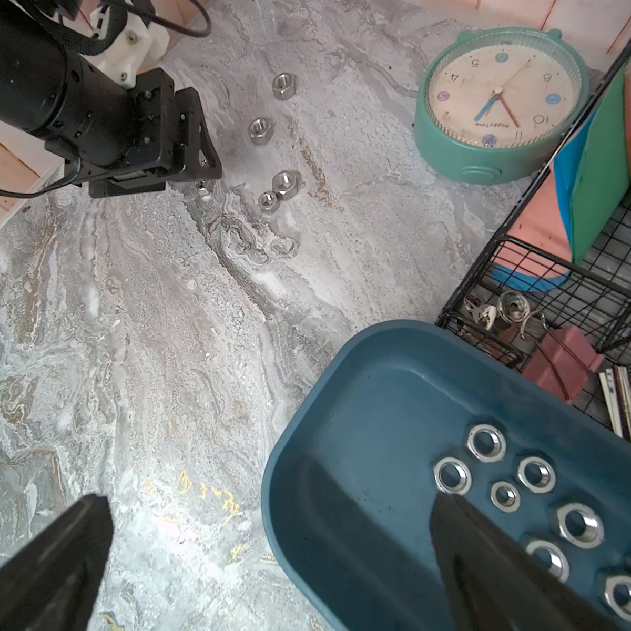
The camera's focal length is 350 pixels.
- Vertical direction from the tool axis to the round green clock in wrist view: Up
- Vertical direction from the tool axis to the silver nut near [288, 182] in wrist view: Up
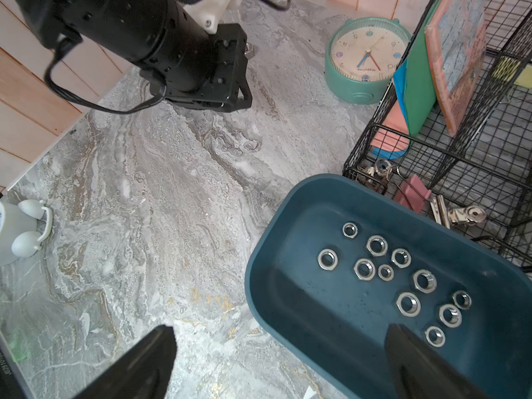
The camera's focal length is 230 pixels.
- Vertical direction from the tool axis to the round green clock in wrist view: Up
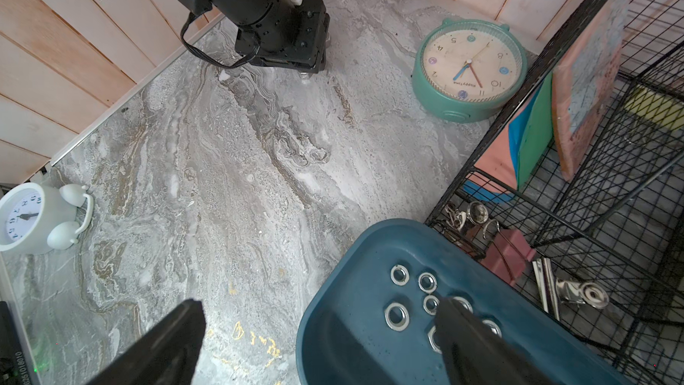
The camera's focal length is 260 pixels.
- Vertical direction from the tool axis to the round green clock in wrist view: Up
